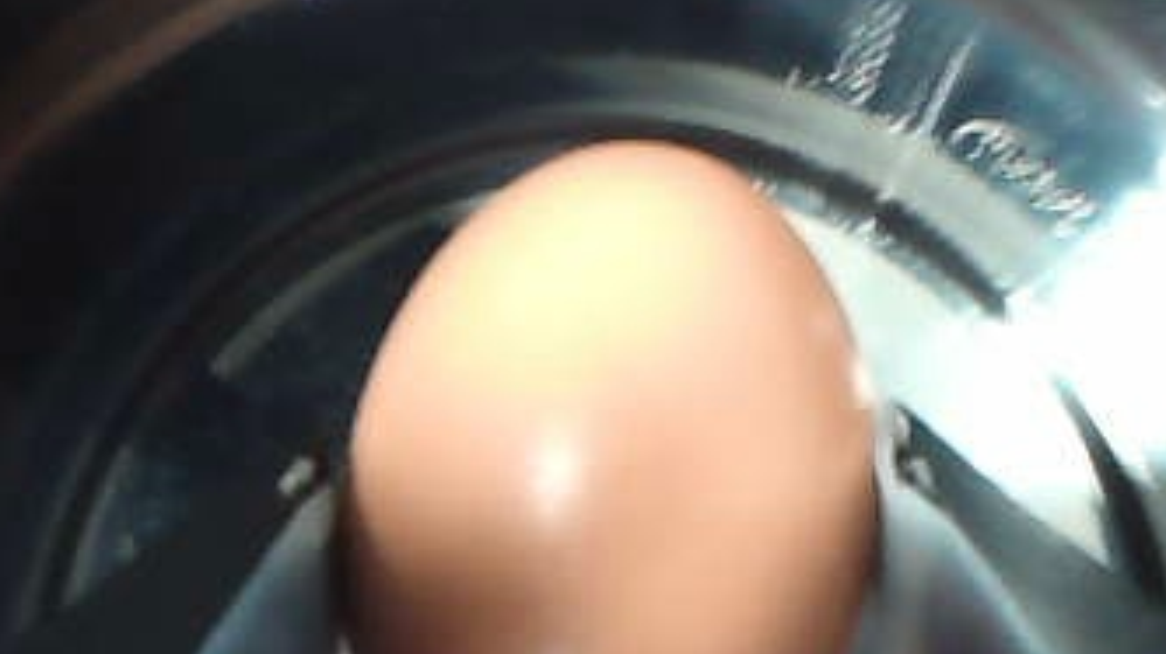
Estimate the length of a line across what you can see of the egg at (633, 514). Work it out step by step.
Real size ≈ 3.8 cm
Endpoints: (344, 514), (873, 514)
Size in the image = 873 - 344 = 529 px
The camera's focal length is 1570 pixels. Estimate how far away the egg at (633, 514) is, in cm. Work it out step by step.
Depth = focal length · real size / size in the image = 1570 · 3.8 / 529 = 11.3 cm
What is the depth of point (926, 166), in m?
0.20
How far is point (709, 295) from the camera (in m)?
0.11
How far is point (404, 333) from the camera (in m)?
0.12
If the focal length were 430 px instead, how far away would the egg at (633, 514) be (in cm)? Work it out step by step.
Depth = focal length · real size / size in the image = 430 · 3.8 / 529 = 3.1 cm
